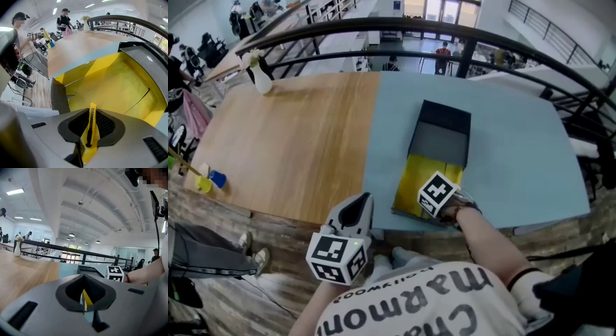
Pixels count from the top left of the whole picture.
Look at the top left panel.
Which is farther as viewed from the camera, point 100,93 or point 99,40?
point 99,40

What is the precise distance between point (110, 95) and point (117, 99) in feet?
0.070

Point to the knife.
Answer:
(89, 129)

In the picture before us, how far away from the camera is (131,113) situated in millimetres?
70

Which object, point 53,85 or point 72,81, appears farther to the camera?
point 72,81

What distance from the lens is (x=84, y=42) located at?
32.3cm

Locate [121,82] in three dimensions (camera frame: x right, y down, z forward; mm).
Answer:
(100, -5, 110)

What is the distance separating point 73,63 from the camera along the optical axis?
0.697 ft

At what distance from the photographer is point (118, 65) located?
0.132m

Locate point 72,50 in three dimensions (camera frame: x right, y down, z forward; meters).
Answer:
(-0.086, -0.223, 0.298)

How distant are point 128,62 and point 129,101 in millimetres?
131

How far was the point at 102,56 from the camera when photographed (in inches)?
7.39

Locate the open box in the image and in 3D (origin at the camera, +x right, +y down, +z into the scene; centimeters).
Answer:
(118, 85), at (8.9, 0.5, 10.9)

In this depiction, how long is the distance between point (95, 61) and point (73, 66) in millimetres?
116

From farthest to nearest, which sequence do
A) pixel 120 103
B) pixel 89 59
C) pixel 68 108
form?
pixel 89 59 > pixel 68 108 > pixel 120 103

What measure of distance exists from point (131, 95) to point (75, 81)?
15.9 centimetres

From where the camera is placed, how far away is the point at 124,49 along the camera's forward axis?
92mm

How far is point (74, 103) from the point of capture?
12.4 centimetres

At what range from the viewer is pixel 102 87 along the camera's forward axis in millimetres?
121
